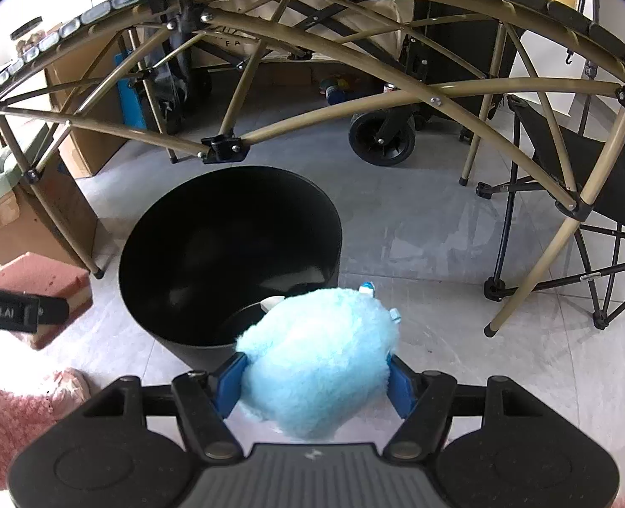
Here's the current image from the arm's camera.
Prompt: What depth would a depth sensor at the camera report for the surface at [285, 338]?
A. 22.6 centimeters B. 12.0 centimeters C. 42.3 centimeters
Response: B.

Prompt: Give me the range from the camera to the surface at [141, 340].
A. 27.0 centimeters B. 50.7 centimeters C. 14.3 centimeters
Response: B.

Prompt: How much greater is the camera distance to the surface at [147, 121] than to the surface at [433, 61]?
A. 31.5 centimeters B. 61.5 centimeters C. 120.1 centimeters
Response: A.

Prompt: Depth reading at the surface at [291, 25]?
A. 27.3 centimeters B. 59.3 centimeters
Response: B.

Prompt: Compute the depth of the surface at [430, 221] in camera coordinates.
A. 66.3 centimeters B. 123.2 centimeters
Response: A.

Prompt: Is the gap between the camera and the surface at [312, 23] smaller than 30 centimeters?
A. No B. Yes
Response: A.

